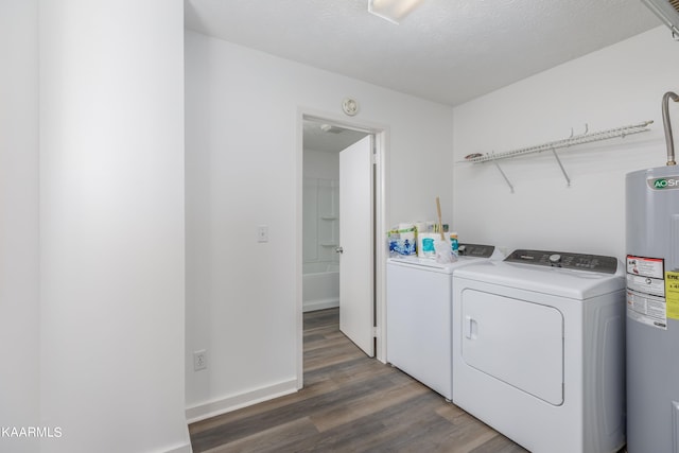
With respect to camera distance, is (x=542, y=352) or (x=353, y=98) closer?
(x=542, y=352)

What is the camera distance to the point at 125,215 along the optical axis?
1298mm

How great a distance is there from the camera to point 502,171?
7.98 feet

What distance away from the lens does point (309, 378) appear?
219cm

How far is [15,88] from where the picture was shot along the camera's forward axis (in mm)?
1116

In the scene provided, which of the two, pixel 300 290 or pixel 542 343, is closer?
pixel 542 343

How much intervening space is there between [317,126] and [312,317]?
235cm

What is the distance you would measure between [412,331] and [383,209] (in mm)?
997

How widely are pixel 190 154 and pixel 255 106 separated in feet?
1.75

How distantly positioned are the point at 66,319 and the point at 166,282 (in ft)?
1.24

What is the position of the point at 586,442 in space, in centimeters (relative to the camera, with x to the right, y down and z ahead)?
(111, 97, 128)

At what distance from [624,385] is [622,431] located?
0.23 meters

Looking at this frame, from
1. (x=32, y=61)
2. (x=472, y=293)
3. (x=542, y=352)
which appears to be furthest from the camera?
(x=472, y=293)

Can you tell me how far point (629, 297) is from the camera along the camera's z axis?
1.34 meters

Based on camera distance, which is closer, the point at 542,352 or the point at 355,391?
the point at 542,352

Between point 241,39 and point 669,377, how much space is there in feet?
9.11

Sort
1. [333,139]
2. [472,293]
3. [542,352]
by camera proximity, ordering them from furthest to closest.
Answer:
[333,139]
[472,293]
[542,352]

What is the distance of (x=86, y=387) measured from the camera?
1228 millimetres

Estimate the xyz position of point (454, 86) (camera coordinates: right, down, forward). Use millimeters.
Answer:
(979, -1191, 2408)

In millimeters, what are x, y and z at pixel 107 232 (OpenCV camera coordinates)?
(-1037, 28, 1267)

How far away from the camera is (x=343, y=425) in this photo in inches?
65.9

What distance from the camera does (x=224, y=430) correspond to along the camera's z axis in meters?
1.64

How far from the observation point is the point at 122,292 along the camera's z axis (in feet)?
4.24
